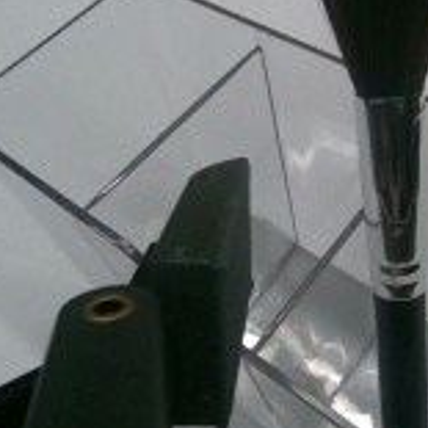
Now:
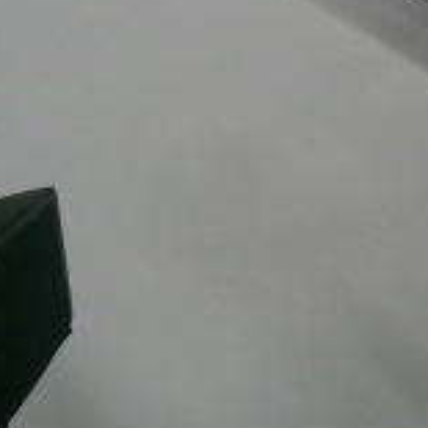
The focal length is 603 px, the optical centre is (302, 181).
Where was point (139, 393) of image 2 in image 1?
out of view
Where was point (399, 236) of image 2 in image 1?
out of view
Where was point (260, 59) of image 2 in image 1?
out of view
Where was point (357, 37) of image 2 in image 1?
hidden
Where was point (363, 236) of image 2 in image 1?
out of view
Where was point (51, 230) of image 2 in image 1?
on the gripper
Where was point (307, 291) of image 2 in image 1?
out of view
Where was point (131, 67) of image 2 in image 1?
out of view
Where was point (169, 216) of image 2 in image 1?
out of view
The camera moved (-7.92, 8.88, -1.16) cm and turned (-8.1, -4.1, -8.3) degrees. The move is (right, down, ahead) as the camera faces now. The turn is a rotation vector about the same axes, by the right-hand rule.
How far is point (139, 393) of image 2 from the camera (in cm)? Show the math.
In image 1: out of view, so can't triangulate
Estimated depth ≈ 16.3 cm
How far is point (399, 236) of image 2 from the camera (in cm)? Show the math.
In image 1: out of view, so can't triangulate
Estimated depth ≈ 17.9 cm
